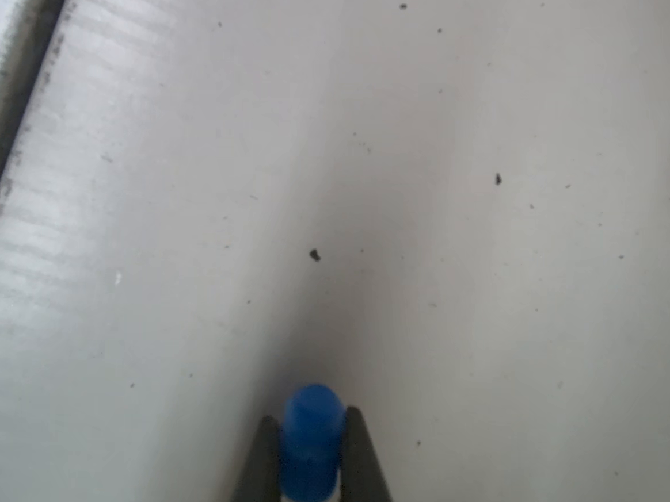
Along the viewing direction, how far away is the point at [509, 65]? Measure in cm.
11.4 cm

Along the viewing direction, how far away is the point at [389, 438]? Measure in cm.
12.0 cm

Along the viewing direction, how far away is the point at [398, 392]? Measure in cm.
11.9 cm

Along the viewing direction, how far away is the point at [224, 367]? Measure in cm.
10.0 cm

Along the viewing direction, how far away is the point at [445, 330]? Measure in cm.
12.1 cm

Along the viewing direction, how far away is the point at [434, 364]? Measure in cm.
12.1 cm

